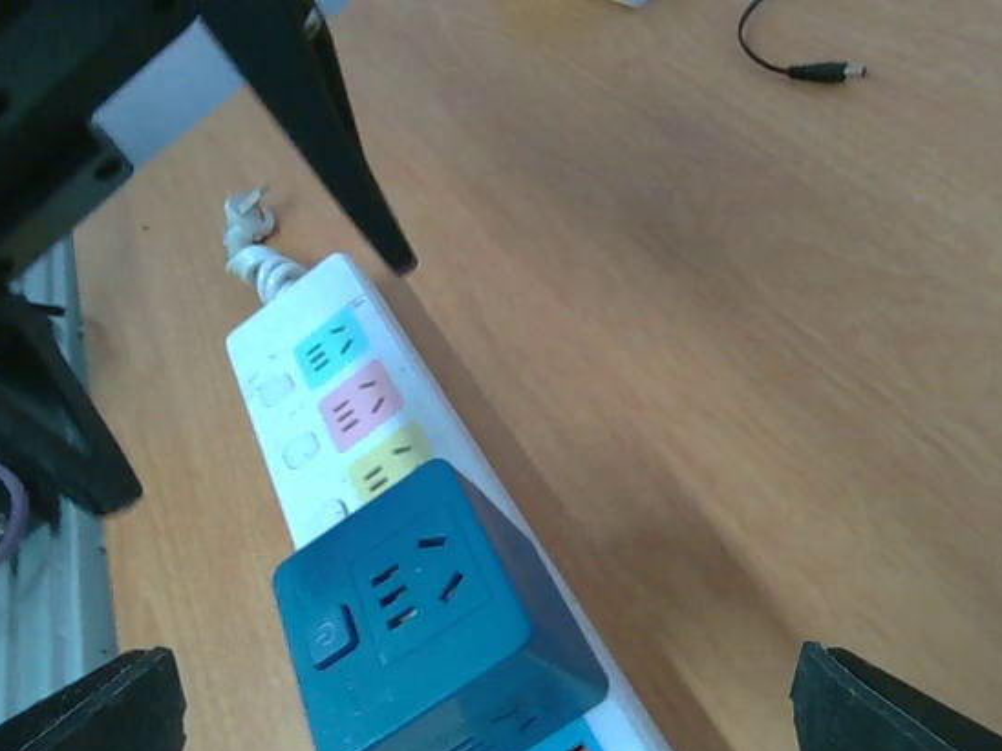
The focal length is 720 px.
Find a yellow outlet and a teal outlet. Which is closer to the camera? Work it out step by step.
Yellow outlet: at (403, 452), depth: about 27.6 cm
Teal outlet: at (337, 342), depth: about 32.6 cm
Compare the depths: 27.6 < 32.6
Answer: yellow outlet
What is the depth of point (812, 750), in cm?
8.9
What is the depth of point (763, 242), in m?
0.289
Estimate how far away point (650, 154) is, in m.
0.343
